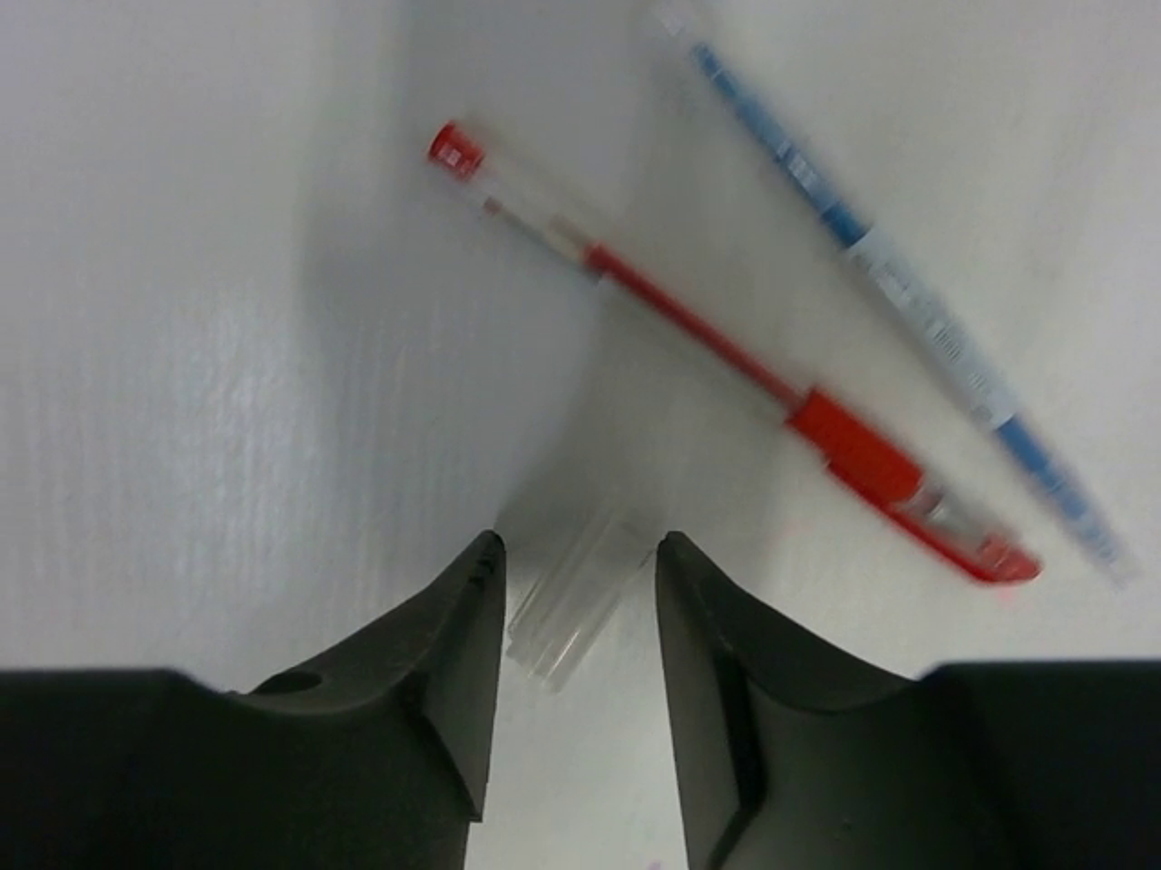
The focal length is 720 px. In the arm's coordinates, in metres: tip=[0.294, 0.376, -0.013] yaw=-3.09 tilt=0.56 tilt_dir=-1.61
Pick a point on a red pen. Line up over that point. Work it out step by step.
Red pen: at (884, 475)
Going straight down, the gripper lands at: (579, 544)
Offset right in the image ≈ 0.062 m
Offset up in the image ≈ 0.016 m
Image right, in the arm's axes = (cos(yaw), sin(yaw)) = (cos(-3.09), sin(-3.09)) = (-0.999, -0.052)
Image up, in the arm's axes = (-sin(yaw), cos(yaw)) = (0.052, -0.999)
Move = offset right × image right + offset up × image up = 0.062 × (-0.999, -0.052) + 0.016 × (0.052, -0.999) = (-0.061, -0.019) m
New position = tip + move = (0.294, 0.376) + (-0.061, -0.019) = (0.233, 0.357) m
Length of the move = √((-0.061)² + (-0.019)²) = 0.064 m
Lined up before moving (within 0.02 m)? 0.064 ≥ 0.02, so no
